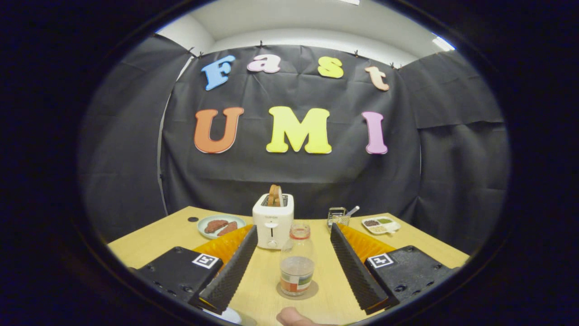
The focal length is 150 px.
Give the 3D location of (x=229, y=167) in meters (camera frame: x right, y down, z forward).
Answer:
(-0.330, -0.006, 0.715)

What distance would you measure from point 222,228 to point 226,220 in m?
0.068

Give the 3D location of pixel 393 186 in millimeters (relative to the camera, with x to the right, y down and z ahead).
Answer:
(639, 129, 787)

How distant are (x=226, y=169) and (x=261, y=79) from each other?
0.657m

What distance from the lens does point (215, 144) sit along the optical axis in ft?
2.357

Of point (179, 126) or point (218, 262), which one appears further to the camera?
point (179, 126)

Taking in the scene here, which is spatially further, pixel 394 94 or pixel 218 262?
pixel 394 94

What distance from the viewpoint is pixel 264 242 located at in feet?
1.189

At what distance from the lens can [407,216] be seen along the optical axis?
0.811 metres

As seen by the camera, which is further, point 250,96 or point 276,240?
point 250,96

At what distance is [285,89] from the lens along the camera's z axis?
757 mm

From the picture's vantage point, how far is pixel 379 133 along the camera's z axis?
768 mm

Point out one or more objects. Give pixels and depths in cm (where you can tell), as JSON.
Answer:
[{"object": "bottle", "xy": [297, 262], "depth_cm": 17.3}, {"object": "divided tray", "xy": [380, 225], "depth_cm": 51.3}, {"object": "small metal basket", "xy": [337, 217], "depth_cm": 49.7}, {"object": "round coaster", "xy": [312, 292]}, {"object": "white toaster", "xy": [273, 222], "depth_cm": 36.7}, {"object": "plate", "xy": [221, 225], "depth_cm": 48.6}]

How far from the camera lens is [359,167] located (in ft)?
2.474

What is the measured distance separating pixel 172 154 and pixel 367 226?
1.140 metres

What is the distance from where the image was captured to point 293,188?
724 millimetres

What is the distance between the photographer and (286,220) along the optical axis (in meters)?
0.371

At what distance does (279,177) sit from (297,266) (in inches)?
22.30
